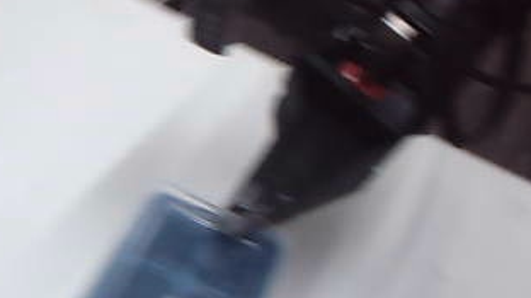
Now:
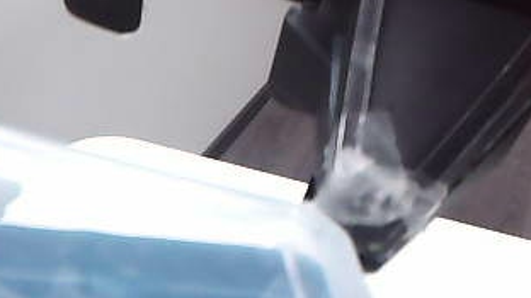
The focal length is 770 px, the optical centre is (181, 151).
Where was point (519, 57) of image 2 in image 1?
moved
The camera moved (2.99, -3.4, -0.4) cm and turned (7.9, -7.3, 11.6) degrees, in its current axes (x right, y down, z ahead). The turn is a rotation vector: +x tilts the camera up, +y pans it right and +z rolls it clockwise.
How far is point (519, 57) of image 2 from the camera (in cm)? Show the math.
Same point in image 1: it moved, so can't triangulate
Depth ≈ 15.2 cm
